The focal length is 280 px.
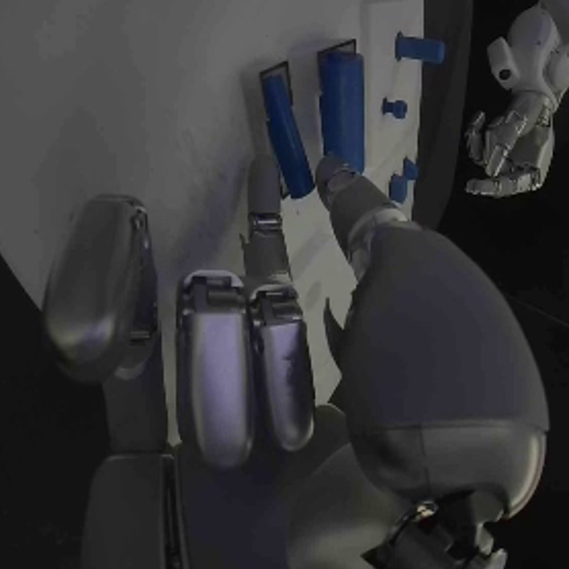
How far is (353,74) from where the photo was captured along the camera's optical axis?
129 millimetres

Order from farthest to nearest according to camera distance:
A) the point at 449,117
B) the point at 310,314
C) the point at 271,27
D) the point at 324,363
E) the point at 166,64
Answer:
the point at 449,117 → the point at 324,363 → the point at 310,314 → the point at 271,27 → the point at 166,64

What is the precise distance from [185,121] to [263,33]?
0.055 m

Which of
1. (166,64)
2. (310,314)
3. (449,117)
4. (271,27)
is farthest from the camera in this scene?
(449,117)

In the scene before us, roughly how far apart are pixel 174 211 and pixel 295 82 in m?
0.079

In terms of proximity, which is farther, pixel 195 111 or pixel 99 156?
pixel 195 111

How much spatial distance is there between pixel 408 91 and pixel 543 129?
235 millimetres

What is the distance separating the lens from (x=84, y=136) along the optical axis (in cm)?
7.9

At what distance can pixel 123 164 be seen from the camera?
0.310 feet

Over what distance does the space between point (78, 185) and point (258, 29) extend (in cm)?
10.0

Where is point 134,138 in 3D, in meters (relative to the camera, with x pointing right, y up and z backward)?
(-0.060, 0.044, -0.093)

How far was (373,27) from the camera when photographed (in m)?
0.165

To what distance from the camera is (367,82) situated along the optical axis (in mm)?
186

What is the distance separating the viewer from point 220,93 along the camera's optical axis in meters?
0.113

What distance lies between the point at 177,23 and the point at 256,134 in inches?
2.42

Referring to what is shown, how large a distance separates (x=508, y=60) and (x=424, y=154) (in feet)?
0.606

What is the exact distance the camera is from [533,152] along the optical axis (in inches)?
10.54

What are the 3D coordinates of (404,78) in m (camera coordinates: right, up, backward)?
(0.119, 0.166, -0.230)

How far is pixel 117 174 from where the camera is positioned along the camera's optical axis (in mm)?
94

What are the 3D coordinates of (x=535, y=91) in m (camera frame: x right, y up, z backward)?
(0.358, 0.217, -0.248)

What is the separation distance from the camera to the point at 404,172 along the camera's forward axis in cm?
29.5

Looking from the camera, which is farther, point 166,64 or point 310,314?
point 310,314

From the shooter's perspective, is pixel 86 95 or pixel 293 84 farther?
pixel 293 84
